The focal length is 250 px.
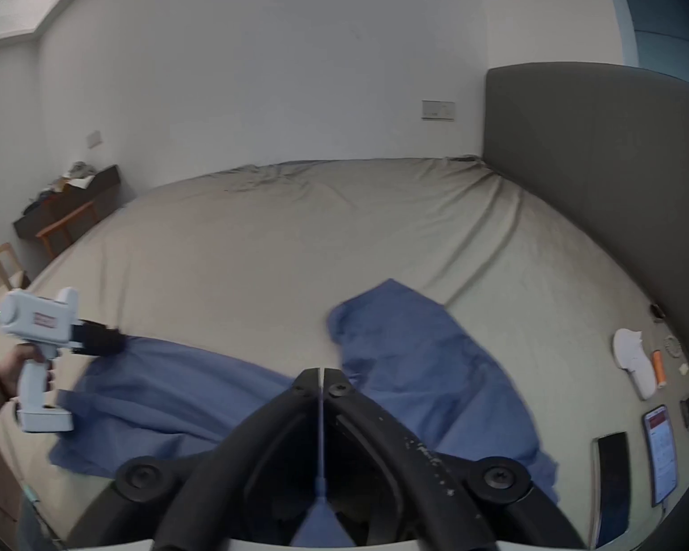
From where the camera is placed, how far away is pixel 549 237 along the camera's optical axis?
51.7 centimetres

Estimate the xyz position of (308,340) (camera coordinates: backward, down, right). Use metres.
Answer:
(-0.341, 0.090, -0.049)

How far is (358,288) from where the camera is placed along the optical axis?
42.4 cm

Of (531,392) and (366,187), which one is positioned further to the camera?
(366,187)

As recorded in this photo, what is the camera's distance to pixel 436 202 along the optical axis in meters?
0.699

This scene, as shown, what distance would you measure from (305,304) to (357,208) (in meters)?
0.378

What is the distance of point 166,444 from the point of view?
193 millimetres

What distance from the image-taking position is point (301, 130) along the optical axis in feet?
3.674

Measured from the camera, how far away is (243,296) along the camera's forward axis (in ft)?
1.369

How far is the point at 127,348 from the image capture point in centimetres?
30.6

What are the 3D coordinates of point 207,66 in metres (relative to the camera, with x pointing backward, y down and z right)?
(-0.868, -1.066, -0.686)

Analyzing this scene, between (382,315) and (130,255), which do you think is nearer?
(382,315)

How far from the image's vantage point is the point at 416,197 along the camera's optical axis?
2.417 ft

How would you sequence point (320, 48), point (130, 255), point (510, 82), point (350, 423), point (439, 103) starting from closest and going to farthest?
point (350, 423) → point (130, 255) → point (510, 82) → point (320, 48) → point (439, 103)

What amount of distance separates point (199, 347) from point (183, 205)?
78.4cm

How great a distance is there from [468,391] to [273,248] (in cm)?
45.7

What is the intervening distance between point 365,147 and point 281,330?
3.641ft

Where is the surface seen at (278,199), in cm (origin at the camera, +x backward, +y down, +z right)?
(-78.3, -24.6, -21.5)

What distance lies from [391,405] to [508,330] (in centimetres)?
21.1

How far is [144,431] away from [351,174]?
1.013 m

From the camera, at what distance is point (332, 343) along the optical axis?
1.100ft

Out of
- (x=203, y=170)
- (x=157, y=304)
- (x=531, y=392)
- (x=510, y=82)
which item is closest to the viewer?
(x=531, y=392)
